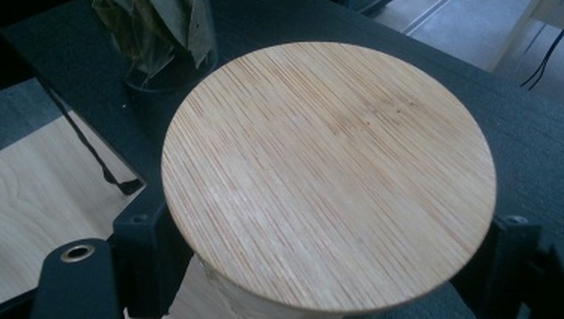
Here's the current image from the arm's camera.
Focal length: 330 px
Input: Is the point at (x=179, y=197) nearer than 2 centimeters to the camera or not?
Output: No.
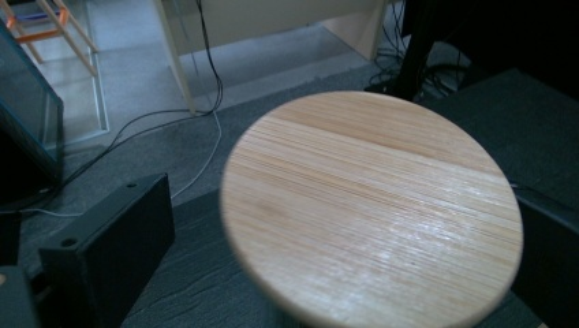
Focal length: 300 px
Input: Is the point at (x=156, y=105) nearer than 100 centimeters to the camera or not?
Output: No.
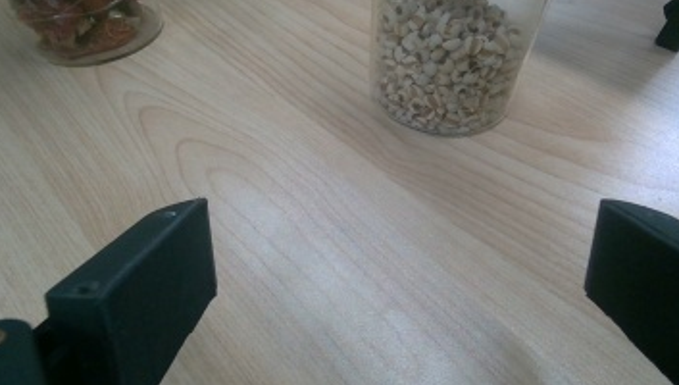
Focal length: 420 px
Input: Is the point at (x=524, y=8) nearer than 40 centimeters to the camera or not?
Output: Yes.
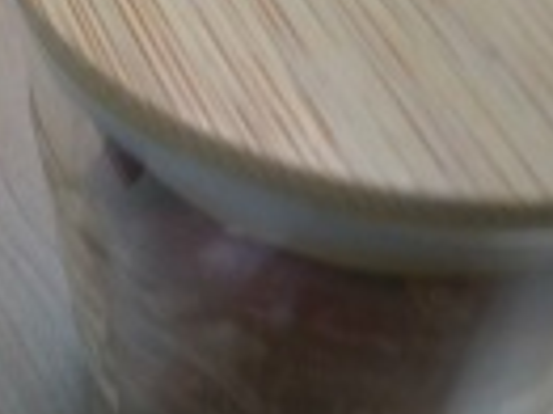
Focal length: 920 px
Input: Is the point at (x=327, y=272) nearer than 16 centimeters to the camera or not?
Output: Yes.
